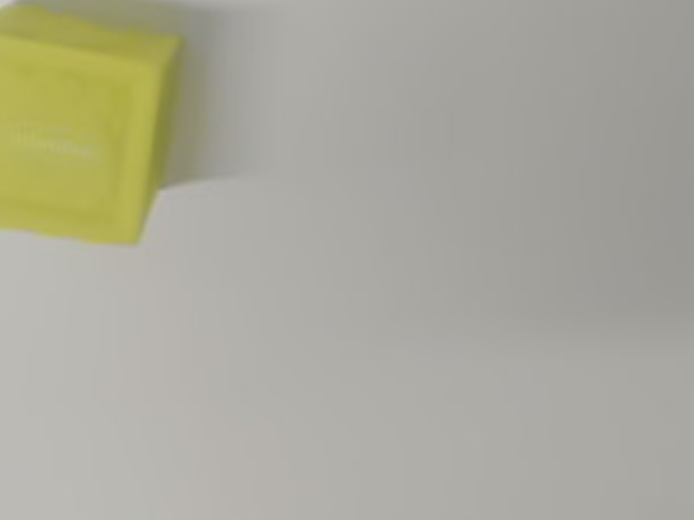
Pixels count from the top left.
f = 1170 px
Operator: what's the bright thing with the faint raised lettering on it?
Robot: a yellow-green cube or block
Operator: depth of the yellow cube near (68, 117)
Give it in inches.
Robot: Close to 12.7 in.
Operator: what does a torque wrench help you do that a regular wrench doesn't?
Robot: tighten a bolt to a set torque
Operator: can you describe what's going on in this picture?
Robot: a yellowish-green block sits in the upper left corner, cut off a bit by the left edge of the frame. the rest is a plain pale grey surface with soft shadows, and the whole shot is a little blurry.
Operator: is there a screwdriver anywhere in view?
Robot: no, there isn't one
